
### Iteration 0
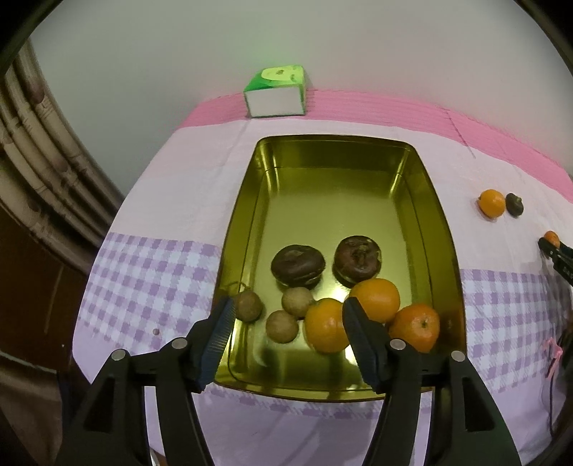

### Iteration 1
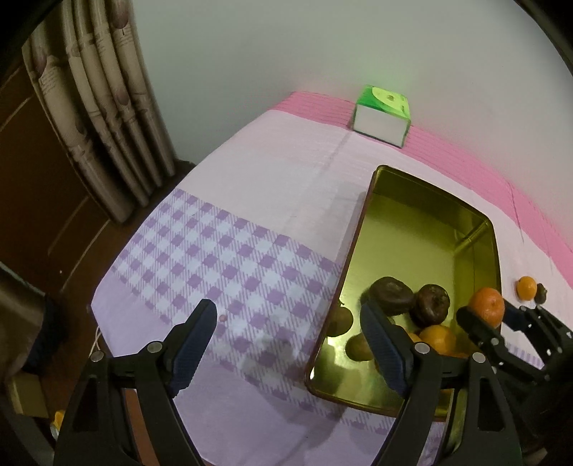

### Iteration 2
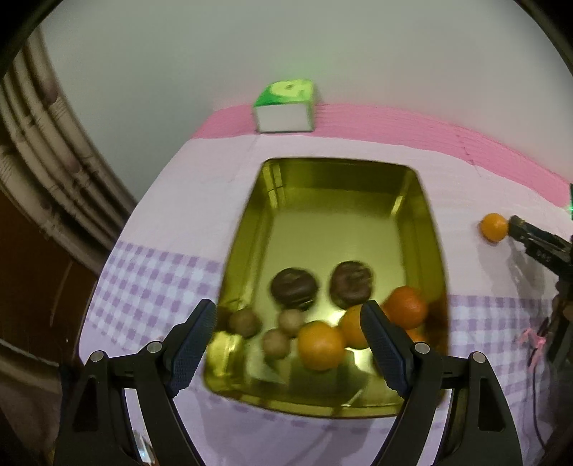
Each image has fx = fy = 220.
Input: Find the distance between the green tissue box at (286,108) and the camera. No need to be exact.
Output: Roughly 31 centimetres.
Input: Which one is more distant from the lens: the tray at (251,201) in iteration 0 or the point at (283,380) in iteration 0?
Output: That would be the tray at (251,201) in iteration 0.
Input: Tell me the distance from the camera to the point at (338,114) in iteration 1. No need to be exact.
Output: 37 centimetres.
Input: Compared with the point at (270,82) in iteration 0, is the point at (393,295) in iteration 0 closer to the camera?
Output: yes
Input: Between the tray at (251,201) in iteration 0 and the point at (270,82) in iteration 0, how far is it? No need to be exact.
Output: It comes to 23 centimetres.
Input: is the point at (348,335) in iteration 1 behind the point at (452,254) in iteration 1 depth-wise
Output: no
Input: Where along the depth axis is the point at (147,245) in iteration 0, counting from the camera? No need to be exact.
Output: Roughly 22 centimetres from the viewpoint.
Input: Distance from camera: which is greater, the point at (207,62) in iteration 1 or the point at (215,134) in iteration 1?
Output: The point at (215,134) in iteration 1 lies farther out.
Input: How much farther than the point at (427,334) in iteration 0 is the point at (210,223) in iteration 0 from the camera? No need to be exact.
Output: Something like 11 centimetres.
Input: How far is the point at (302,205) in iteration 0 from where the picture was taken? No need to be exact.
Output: The camera is 23 centimetres from the point at (302,205) in iteration 0.
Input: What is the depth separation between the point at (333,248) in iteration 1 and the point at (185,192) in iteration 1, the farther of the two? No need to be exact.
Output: 4 centimetres farther.
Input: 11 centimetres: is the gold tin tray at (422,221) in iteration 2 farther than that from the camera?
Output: yes
